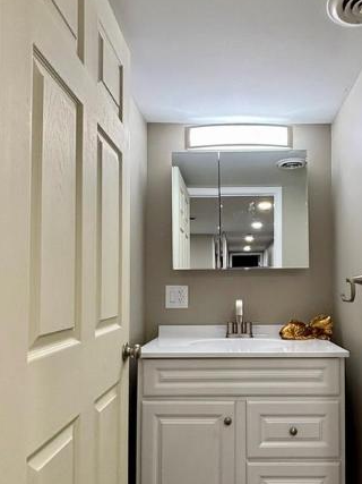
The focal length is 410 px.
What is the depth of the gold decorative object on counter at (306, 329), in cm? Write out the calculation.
Edge pixels: (280, 328), (332, 327)
Real size: about 29.3 cm
Size in the image = sqrt((332 - 280)^2 + (328 - 327)^2) = 52 px
Depth = focal length * real size / size in the image = 410 * 29.3 / 52 = 231.0 cm
